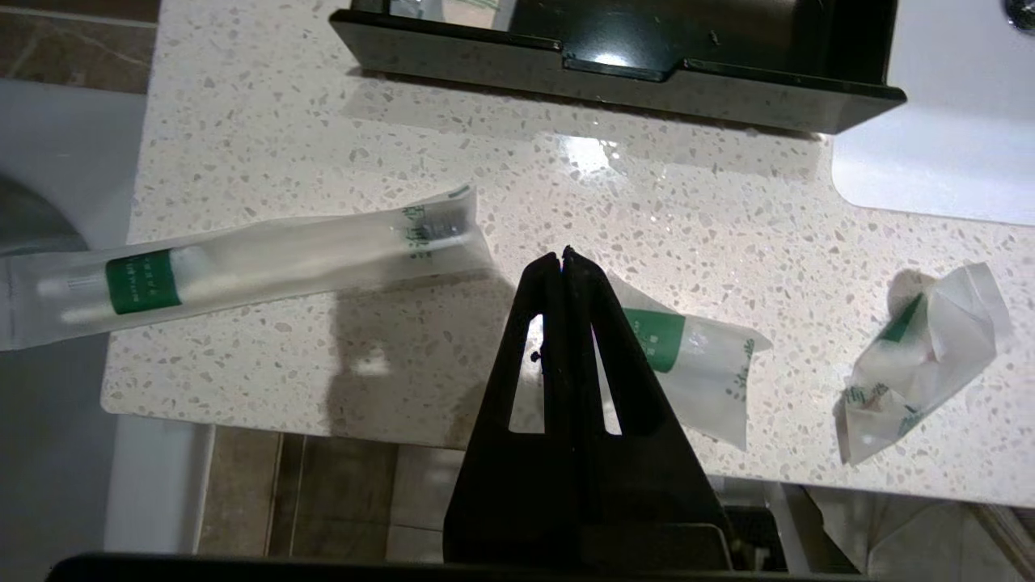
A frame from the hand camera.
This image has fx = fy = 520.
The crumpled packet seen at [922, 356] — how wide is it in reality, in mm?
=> ~41mm
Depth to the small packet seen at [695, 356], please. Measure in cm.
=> ~19cm
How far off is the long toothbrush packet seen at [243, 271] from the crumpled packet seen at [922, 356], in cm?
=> ~29cm
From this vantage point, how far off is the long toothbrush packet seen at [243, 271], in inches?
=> ~9in
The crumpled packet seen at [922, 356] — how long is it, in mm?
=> ~87mm
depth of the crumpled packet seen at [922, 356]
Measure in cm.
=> ~22cm
